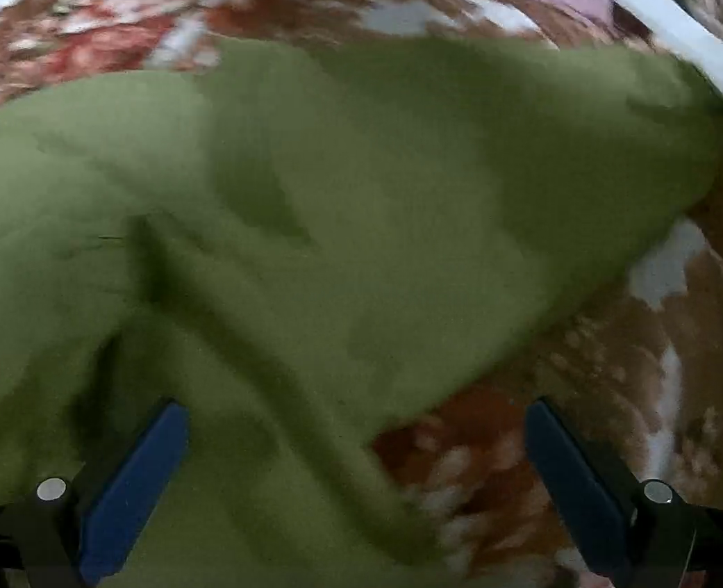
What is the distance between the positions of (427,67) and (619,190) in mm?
172

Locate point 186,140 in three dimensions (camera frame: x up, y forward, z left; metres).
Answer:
(0.093, 0.233, 0.107)

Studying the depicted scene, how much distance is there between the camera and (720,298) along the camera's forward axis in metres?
0.247

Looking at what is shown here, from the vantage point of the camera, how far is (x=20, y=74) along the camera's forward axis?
28.1 cm

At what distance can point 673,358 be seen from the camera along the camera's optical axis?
220mm

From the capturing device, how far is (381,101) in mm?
256

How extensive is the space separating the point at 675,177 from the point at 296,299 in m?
0.339

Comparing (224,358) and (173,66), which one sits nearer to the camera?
(224,358)

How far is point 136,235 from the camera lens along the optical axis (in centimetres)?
19.7

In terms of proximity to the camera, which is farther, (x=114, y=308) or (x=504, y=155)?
(x=504, y=155)

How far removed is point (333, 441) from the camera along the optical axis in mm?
160

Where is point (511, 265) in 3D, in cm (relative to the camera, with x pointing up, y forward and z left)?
(1.6, 22.9, -8.4)

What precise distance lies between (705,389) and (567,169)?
0.183 meters

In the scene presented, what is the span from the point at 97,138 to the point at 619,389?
349 millimetres

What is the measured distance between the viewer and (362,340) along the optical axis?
0.188 meters

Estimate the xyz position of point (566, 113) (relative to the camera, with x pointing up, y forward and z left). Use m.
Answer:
(0.146, 0.298, -0.168)

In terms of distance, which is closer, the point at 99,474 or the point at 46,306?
the point at 99,474

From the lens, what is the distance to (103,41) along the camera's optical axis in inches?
11.66

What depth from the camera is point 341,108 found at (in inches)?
9.61

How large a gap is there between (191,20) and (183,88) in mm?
92

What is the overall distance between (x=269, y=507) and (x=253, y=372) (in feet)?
0.179

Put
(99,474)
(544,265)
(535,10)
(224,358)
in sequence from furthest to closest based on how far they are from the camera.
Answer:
(535,10)
(544,265)
(224,358)
(99,474)

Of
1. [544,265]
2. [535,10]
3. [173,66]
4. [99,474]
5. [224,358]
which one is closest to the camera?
[99,474]
